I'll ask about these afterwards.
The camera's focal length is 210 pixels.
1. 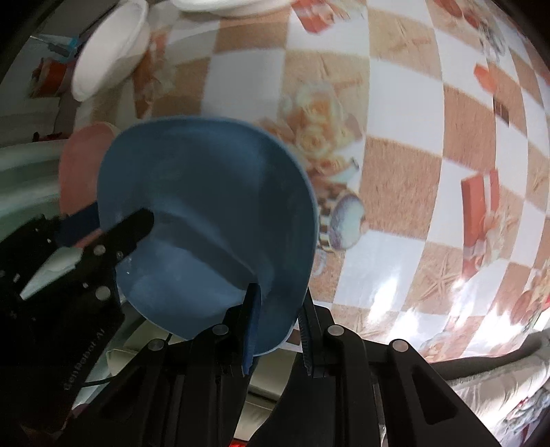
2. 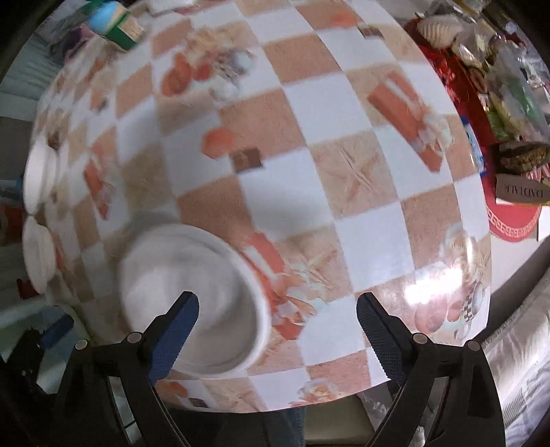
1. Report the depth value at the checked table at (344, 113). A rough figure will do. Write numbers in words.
eighteen centimetres
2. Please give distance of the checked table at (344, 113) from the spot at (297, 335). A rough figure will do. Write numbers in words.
twenty-three centimetres
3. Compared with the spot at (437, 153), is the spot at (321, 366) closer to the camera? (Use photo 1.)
yep
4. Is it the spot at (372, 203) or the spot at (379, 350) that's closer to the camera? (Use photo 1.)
the spot at (379, 350)
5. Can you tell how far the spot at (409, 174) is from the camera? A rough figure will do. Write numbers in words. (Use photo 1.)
thirteen centimetres
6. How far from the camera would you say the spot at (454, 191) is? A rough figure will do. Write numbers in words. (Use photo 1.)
thirteen centimetres
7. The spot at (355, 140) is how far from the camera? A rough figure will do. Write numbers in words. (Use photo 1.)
fourteen centimetres
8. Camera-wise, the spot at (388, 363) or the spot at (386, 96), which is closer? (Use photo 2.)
the spot at (388, 363)
